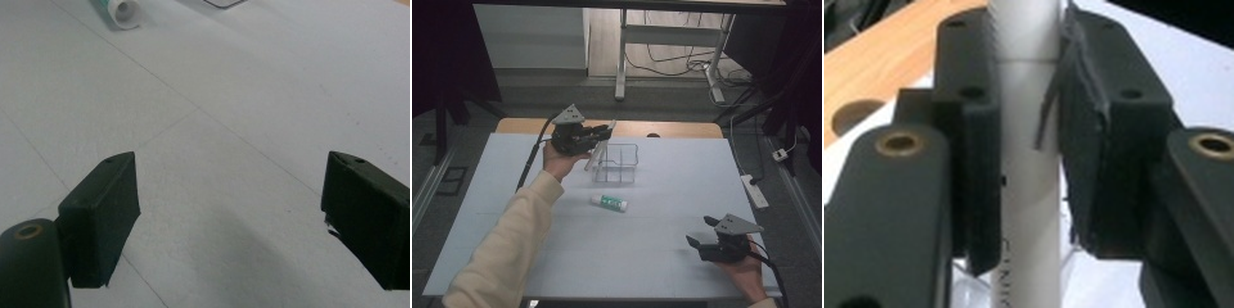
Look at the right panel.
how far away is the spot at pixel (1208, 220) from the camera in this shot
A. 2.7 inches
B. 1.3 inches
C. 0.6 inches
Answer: A
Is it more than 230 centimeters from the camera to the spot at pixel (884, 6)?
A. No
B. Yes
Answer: A
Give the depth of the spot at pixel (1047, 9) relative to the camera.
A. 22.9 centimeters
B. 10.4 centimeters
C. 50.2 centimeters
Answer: B
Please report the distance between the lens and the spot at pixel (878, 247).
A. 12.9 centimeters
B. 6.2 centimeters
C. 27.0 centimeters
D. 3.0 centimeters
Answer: B
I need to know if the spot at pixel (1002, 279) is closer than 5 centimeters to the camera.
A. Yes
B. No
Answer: B
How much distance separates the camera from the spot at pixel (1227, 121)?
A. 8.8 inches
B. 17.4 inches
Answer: B
